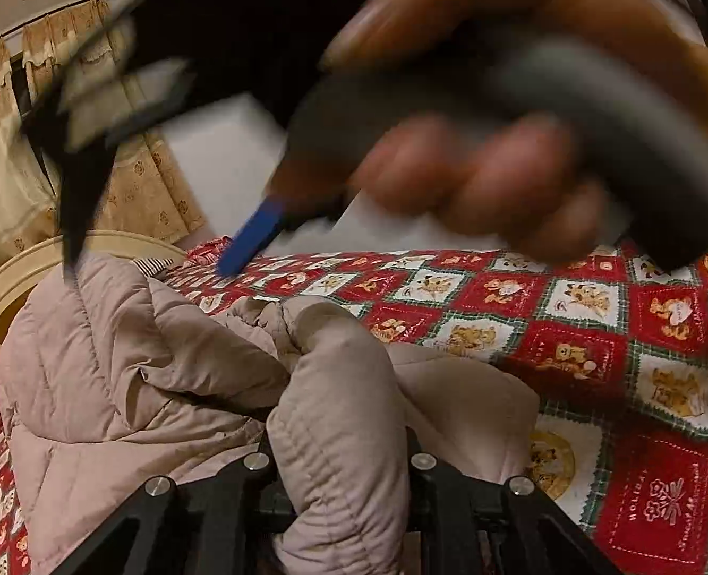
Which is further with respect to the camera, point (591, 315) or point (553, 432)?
point (591, 315)

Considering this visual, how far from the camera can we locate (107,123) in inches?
2.90

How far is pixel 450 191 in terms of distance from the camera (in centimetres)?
6.6

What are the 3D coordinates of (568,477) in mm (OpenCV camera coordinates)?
(118, 98, 126)

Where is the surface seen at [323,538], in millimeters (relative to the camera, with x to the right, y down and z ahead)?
(-6, 56, 58)

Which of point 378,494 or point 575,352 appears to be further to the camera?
point 575,352

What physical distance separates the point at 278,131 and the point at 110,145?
5.8 cm

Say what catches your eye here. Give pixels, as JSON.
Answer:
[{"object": "beige quilted puffer coat", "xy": [130, 372]}]

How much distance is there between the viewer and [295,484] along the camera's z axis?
0.067 m

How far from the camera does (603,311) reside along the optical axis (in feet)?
0.746

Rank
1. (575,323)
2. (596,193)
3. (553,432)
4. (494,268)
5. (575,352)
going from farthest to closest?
1. (494,268)
2. (575,323)
3. (575,352)
4. (553,432)
5. (596,193)

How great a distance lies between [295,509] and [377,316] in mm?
326

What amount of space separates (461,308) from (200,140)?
75.12 inches

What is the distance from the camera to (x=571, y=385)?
18.1 centimetres

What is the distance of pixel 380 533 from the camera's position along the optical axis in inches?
2.33

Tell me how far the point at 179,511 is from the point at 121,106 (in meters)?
0.119

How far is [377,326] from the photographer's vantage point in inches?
14.49

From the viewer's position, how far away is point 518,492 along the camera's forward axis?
6.2 cm
